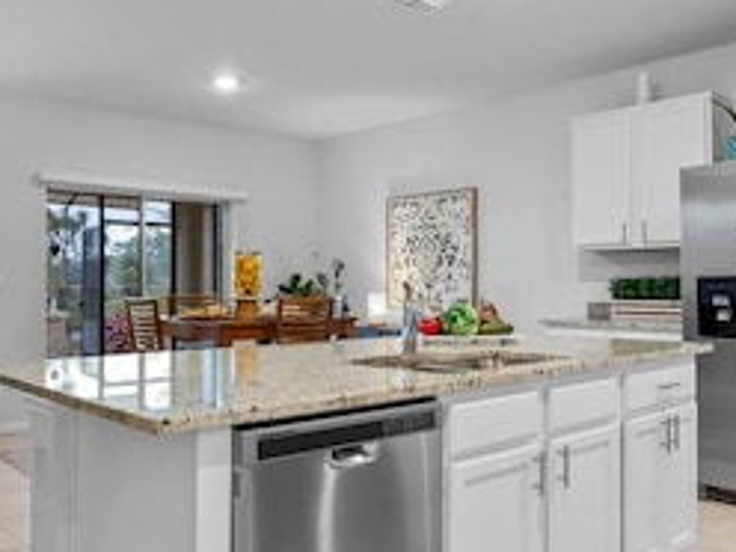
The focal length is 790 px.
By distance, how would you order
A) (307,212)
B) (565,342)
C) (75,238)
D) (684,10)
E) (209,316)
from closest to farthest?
(565,342) → (684,10) → (209,316) → (75,238) → (307,212)

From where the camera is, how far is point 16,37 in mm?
4326

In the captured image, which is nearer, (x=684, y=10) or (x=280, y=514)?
(x=280, y=514)

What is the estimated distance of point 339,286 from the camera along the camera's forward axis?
7.33m

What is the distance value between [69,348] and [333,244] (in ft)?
8.41

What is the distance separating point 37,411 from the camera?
190 centimetres

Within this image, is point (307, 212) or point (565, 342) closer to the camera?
point (565, 342)

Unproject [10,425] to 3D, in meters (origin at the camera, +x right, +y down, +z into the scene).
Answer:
(-2.70, 1.13, 5.72)

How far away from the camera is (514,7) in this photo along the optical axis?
406 centimetres

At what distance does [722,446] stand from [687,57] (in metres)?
2.34

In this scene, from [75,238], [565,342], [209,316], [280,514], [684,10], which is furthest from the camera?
[75,238]

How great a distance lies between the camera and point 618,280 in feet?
16.3

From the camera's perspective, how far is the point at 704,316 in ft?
13.6

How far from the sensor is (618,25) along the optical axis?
4.36 m

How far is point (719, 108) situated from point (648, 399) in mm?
2583

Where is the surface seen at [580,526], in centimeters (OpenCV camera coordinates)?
(63, 76, 241)

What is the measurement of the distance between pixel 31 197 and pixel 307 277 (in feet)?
8.84

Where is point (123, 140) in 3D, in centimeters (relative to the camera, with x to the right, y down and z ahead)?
(-199, -108, 623)

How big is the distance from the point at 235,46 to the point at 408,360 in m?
2.84

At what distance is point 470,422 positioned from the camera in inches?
79.7

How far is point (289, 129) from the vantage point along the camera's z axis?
704cm

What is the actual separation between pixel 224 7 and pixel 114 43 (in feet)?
3.01

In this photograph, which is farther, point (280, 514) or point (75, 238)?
point (75, 238)
